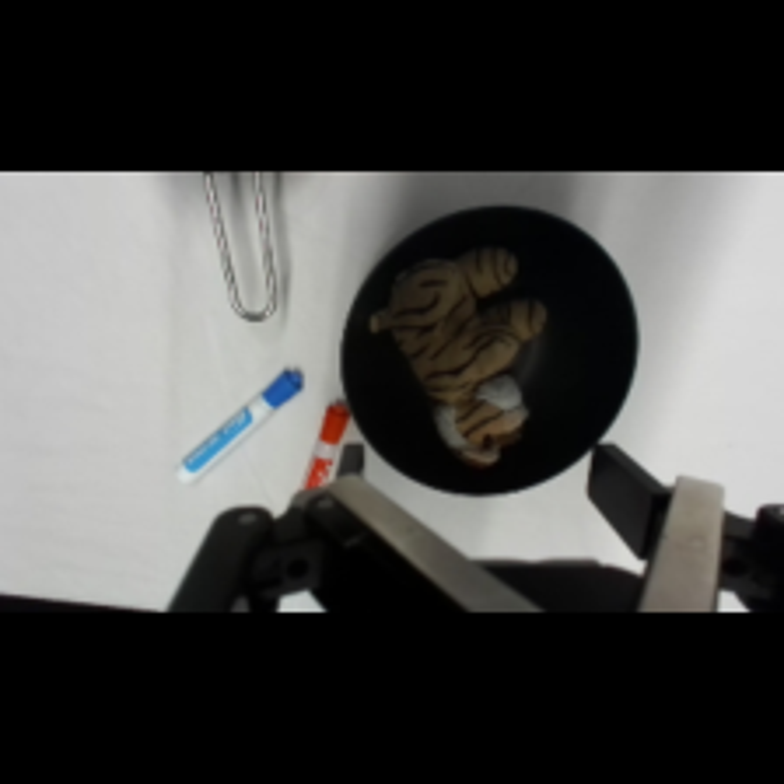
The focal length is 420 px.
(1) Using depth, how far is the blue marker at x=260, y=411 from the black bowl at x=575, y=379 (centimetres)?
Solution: approx. 22.6 centimetres
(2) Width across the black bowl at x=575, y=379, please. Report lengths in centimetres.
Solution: approx. 17.7 centimetres
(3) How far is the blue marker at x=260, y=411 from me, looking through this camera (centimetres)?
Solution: approx. 31.3 centimetres
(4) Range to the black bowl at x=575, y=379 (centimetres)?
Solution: approx. 29.2 centimetres
